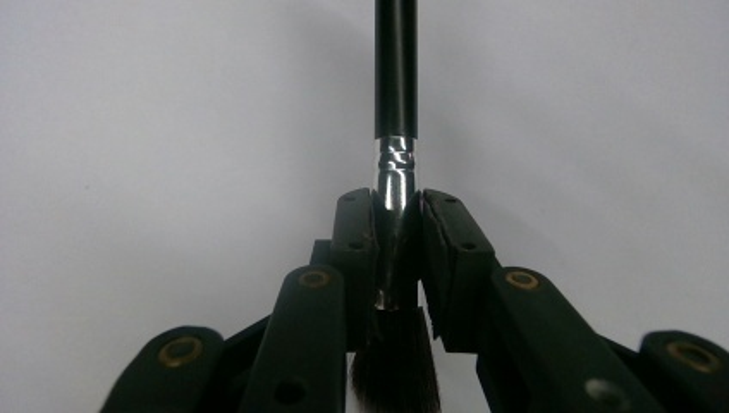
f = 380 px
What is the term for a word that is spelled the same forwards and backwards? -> A palindrome
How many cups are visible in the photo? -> There are no cups visible in the photo.
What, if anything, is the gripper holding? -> The gripper is holding a brush with a black handle and a silver metal collar.
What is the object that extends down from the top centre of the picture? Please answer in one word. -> Brush
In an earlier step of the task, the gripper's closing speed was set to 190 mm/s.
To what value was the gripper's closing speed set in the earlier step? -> 190 mm/s
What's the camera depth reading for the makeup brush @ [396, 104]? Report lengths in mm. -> Roughly 85mm.
